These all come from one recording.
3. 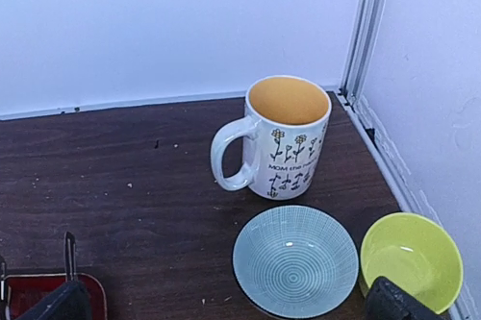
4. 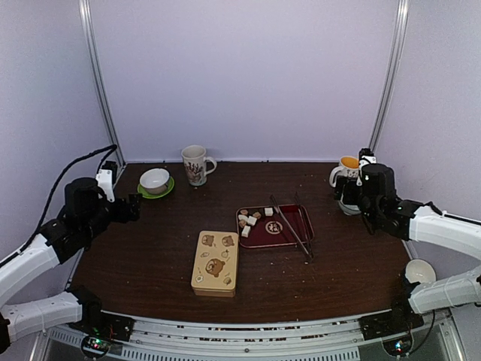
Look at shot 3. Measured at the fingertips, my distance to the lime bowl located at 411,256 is 30 centimeters.
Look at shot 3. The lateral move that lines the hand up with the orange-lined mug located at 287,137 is 6 centimeters right.
